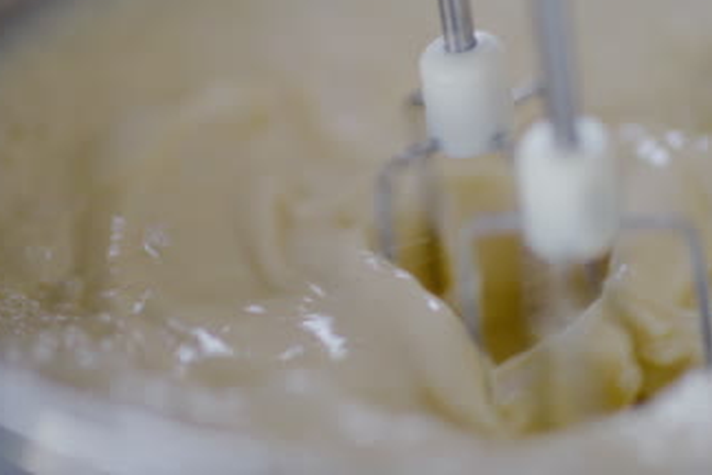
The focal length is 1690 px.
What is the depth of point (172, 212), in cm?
33.9
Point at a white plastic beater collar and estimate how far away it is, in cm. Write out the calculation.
Location: (568, 192)
Edge pixels: (550, 124), (574, 262)
Apparent span = √((574 − 550)² + (262 − 124)²) = 140 px
Real span ≈ 2.0 cm
Depth = focal length × real span ÷ apparent span = 1690 × 2.0 ÷ 140 = 24.1 cm
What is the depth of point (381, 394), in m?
0.28
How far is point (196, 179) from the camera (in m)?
0.35
